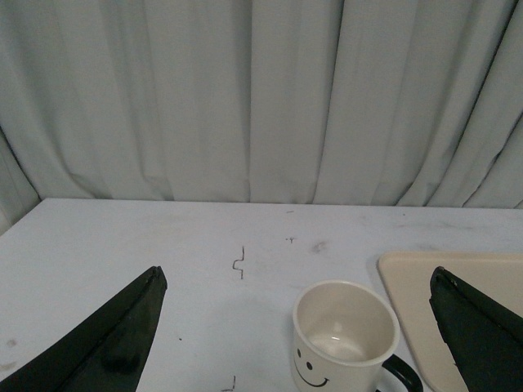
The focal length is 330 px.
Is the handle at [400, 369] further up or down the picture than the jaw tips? down
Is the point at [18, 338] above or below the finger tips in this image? below
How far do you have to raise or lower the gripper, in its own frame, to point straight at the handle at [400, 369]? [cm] down 19 cm
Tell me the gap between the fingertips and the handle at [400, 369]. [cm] 23 cm
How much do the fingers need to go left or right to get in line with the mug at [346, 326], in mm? right 88 mm
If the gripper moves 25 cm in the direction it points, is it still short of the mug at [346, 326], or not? no
